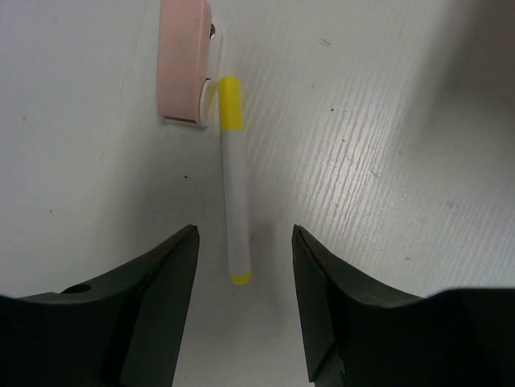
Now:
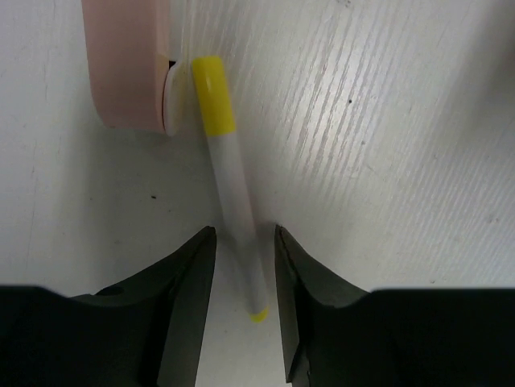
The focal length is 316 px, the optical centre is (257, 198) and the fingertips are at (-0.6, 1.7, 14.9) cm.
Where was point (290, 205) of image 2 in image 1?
[288, 186]
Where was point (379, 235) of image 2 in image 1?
[361, 215]
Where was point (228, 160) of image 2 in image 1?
[232, 151]
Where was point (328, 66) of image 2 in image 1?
[315, 85]
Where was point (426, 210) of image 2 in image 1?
[398, 196]
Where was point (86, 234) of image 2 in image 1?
[132, 205]
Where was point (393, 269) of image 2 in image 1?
[375, 246]
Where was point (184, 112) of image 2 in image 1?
[213, 112]
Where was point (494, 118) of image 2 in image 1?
[443, 124]
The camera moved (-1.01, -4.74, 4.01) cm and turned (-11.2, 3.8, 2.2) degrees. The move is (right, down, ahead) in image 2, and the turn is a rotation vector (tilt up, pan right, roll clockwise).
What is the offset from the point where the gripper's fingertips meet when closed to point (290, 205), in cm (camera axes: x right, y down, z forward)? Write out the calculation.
Match in image 1: (288, 186)
Lens distortion: small
With the camera's turn undone = (288, 186) rotated by (11.2, -3.8, -2.2) degrees = (266, 122)
Parallax in y = 122 - 205 = -83 px
Pixels from centre = 122 - 198 = -76 px
Depth = (focal length × move down - pixels from centre × move ahead) / parallax = (316 × (-4.74) - (-76) × 4.01) / (-83) = (-1497.84 - (-304.76)) / (-83) = -1193.08 / (-83) = 14.4 cm
Right of the camera = (x - centre x) × depth / focal length = (290 - 257) × 14.4 / 316 = 1.5 cm
Down from the camera = (y - centre y) × depth / focal length = (205 - 198) × 14.4 / 316 = 0.3 cm
Offset = (right, down, depth) - fingertips = (1.5, 0.3, 14.4) - (-0.6, 1.7, 14.9) = (2.1, -1.4, -0.5) cm
Between the fingers? maybe
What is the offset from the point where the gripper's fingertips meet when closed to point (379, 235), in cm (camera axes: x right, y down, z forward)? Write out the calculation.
Match in image 1: (361, 215)
Lens distortion: small
With the camera's turn undone = (361, 215) rotated by (11.2, -3.8, -2.2) degrees = (338, 150)
Parallax in y = 150 - 235 = -85 px
Pixels from centre = 150 - 198 = -48 px
Depth = (focal length × move down - pixels from centre × move ahead) / parallax = (316 × (-4.74) - (-48) × 4.01) / (-85) = (-1497.84 - (-192.48)) / (-85) = -1305.36 / (-85) = 15.4 cm
Right of the camera = (x - centre x) × depth / focal length = (379 - 257) × 15.4 / 316 = 5.9 cm
Down from the camera = (y - centre y) × depth / focal length = (235 - 198) × 15.4 / 316 = 1.8 cm
Offset = (right, down, depth) - fingertips = (5.9, 1.8, 15.4) - (-0.6, 1.7, 14.9) = (6.5, 0.1, 0.5) cm
Between the fingers? no
